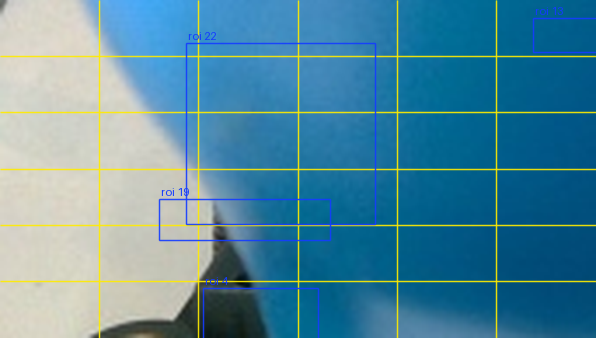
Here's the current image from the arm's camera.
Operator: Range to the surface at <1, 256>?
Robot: 124cm
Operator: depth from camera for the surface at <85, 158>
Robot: 136cm
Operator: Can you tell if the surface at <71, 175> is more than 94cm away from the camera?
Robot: yes
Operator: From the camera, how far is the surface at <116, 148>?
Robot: 137cm
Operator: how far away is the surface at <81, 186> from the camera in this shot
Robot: 132cm
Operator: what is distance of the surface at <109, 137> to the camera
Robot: 139cm
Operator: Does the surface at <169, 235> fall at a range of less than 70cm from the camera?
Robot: no
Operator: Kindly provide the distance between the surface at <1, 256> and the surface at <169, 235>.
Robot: 24cm
